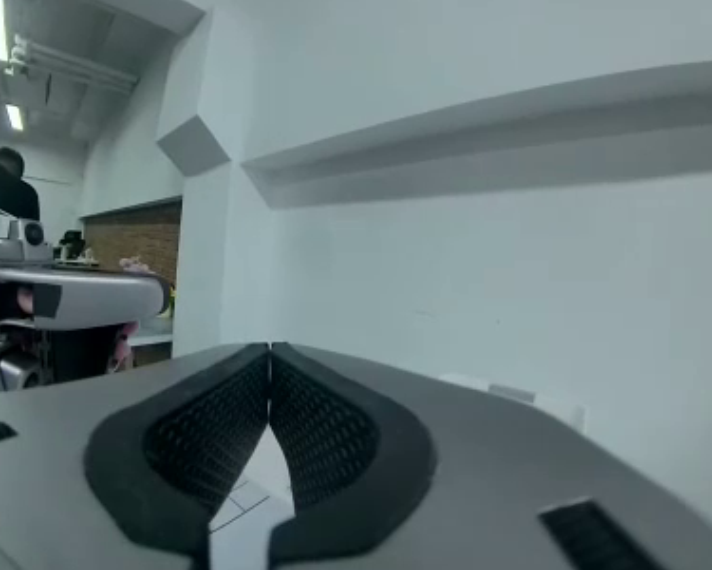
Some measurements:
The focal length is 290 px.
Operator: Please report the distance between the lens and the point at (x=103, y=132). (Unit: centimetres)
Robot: 259.7 centimetres
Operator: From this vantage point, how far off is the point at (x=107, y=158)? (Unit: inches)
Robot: 92.1 inches
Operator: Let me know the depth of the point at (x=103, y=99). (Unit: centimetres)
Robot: 226.1 centimetres
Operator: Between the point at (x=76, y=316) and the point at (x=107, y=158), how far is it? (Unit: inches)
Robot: 153.8 inches
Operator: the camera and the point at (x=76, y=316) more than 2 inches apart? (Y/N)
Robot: Y
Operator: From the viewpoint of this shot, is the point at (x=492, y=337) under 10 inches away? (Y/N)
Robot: N
